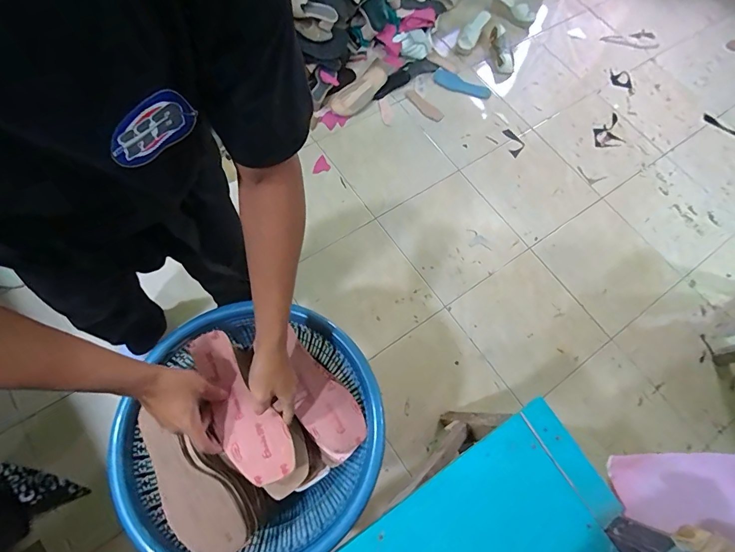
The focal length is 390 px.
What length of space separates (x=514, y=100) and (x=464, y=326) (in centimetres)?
104.9

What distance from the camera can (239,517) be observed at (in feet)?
1.786

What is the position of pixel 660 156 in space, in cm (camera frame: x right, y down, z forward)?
(113.9, -46.5, 153.0)

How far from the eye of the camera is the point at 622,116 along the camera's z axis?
5.289 ft

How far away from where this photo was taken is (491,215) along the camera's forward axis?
141.9 centimetres

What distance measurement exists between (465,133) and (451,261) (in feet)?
1.834

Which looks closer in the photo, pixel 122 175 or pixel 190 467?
pixel 122 175

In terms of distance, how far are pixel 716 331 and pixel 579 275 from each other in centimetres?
45.0

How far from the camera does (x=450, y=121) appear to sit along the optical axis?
1.585 meters

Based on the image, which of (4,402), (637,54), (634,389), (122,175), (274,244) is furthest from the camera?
(637,54)

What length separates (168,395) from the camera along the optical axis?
1.612 feet

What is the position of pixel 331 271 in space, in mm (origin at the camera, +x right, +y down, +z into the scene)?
(-120, -16, 1301)

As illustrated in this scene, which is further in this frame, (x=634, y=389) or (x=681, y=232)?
(x=681, y=232)

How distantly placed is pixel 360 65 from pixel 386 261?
86.2 centimetres

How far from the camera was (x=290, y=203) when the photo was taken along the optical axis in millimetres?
425

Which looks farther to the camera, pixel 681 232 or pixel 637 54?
pixel 637 54

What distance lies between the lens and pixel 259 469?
545mm

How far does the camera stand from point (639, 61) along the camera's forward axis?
5.782 feet

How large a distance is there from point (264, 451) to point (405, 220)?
3.197 ft

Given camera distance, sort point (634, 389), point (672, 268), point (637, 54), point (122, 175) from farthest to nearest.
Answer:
1. point (637, 54)
2. point (672, 268)
3. point (634, 389)
4. point (122, 175)

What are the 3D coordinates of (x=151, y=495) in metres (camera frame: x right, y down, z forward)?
(-0.314, 0.320, 0.573)

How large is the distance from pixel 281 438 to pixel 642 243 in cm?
142.7

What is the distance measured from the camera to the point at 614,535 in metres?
0.535
